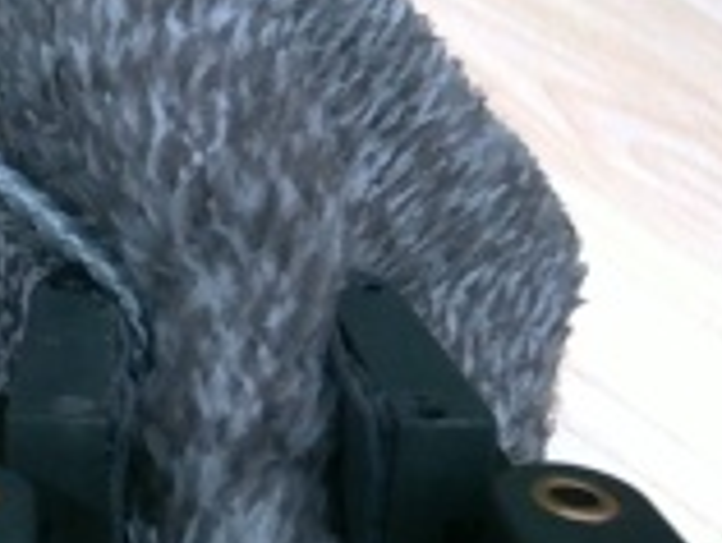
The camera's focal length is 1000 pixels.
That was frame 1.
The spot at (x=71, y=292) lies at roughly 93 millimetres from the camera.
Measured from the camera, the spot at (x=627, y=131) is 277 millimetres away.
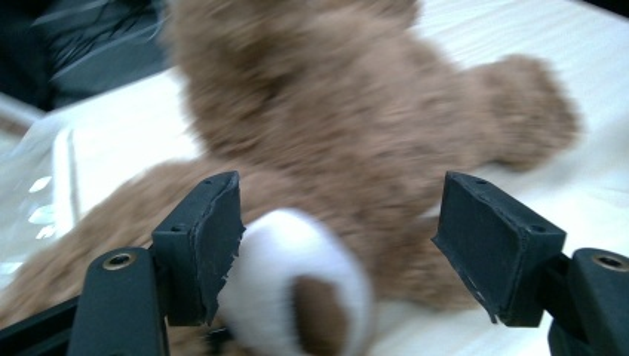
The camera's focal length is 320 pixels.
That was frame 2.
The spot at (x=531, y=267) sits 68 millimetres from the camera.
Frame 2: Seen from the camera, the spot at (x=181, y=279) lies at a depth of 68 millimetres.
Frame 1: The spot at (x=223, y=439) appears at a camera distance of 85 millimetres.
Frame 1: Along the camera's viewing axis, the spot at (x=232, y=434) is 85 millimetres out.
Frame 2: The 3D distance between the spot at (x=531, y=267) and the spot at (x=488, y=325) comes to 141 millimetres.
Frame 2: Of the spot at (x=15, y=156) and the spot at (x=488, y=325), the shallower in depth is the spot at (x=488, y=325).
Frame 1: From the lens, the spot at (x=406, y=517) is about 81 millimetres away.
